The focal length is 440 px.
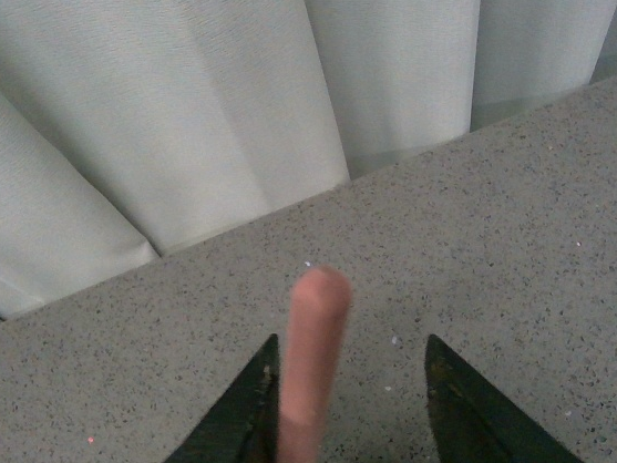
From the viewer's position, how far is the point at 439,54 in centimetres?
29.9

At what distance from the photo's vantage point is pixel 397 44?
0.298m

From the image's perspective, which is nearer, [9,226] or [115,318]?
[9,226]

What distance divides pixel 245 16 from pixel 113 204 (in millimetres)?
169

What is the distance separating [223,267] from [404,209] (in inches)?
5.52

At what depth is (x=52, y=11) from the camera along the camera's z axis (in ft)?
0.718

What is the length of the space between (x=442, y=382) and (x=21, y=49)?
26.1 centimetres

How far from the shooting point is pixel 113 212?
31.3 centimetres

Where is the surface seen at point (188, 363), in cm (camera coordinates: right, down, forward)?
(-7.9, 8.8, 28.9)

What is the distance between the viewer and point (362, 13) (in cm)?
28.4

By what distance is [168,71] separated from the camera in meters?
0.243

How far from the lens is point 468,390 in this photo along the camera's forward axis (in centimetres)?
7.8

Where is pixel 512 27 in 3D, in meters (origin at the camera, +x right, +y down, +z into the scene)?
(0.158, -0.159, 0.346)

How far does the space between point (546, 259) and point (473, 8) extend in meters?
0.162

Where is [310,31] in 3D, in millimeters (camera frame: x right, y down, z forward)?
(1, -118, 263)

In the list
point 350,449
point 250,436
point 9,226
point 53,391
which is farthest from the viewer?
point 53,391

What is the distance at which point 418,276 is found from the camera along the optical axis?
290 mm

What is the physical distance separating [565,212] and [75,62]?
313mm

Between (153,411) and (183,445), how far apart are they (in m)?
0.239

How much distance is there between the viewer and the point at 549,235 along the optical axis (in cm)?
28.7

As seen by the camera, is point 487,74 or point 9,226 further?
point 487,74

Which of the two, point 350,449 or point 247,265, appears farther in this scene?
point 247,265

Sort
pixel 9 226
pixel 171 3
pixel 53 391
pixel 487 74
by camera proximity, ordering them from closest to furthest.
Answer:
pixel 171 3
pixel 9 226
pixel 53 391
pixel 487 74
